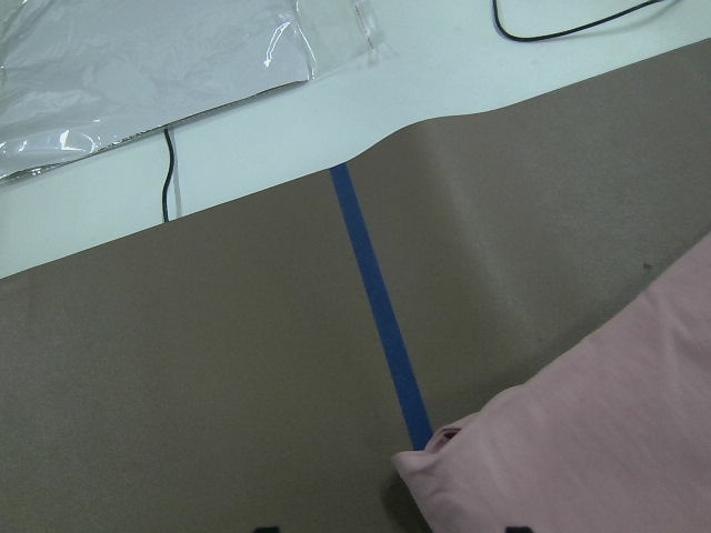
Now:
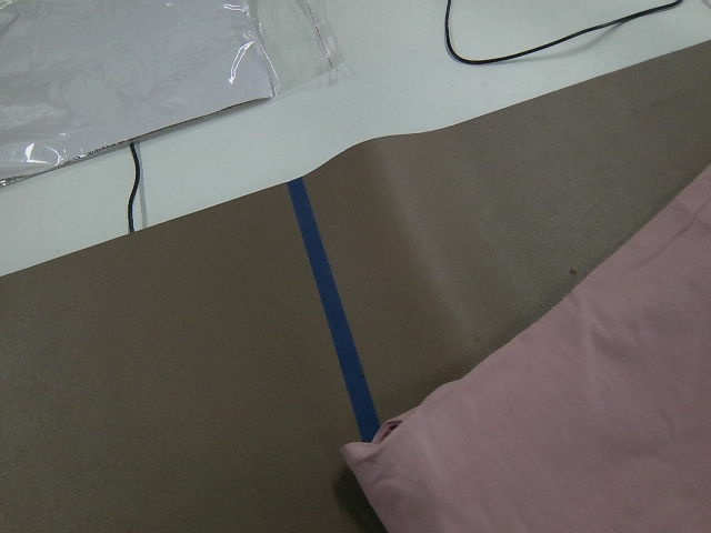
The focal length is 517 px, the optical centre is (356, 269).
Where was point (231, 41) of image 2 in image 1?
[267, 22]
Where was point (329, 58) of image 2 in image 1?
[369, 38]
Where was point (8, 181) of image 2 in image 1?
[43, 169]
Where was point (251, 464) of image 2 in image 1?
[294, 471]
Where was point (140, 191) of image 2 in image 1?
[174, 179]
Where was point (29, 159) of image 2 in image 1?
[63, 146]
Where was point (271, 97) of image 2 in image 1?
[308, 79]
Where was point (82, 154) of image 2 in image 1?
[117, 141]
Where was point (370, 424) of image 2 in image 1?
[422, 431]
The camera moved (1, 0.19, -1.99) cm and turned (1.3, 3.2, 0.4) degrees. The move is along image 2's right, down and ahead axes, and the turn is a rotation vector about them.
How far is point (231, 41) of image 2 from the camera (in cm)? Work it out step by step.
Match in image 1: (267, 22)
Lens distortion: small
Corrected for the turn = (267, 22) rotated by (-1.3, -3.2, -0.4) degrees = (236, 34)
Disparity in y = 34 − 41 = -7 px, too small to triangulate
Depth by eye ≈ 54.7 cm
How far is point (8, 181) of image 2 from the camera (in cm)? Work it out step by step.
Match in image 1: (43, 169)
Lens distortion: small
Corrected for the turn = (43, 169) rotated by (-1.3, -3.2, -0.4) degrees = (3, 180)
Disparity in x = 3 − 8 = -5 px, too small to triangulate
Depth by eye ≈ 50.2 cm
